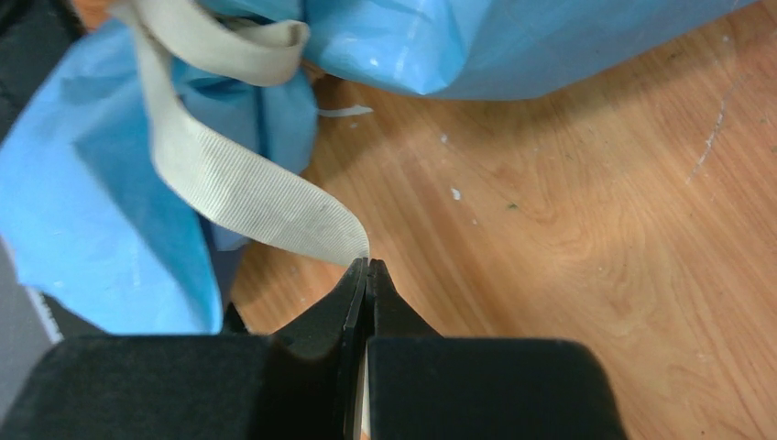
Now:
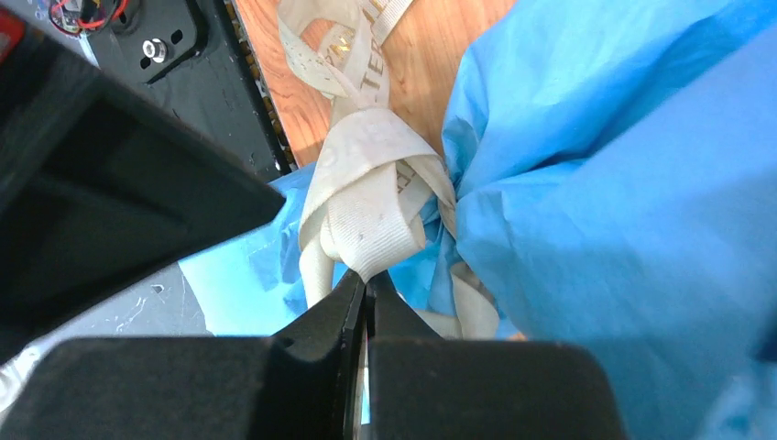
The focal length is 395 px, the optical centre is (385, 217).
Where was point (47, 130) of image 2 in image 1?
out of view
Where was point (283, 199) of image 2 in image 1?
moved
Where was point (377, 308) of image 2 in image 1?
on the gripper
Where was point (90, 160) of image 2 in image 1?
out of view
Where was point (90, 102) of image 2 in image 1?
moved
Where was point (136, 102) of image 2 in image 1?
moved
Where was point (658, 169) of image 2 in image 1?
out of view
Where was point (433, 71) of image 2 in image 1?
out of view
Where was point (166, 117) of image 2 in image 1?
moved
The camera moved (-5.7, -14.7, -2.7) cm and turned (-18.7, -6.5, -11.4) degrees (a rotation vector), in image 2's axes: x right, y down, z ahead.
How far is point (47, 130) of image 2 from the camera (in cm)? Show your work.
Match in image 1: out of view, so can't triangulate
Depth ≈ 7.1 cm
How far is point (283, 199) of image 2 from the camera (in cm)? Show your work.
Match in image 1: it moved, so can't triangulate
Depth ≈ 13.8 cm
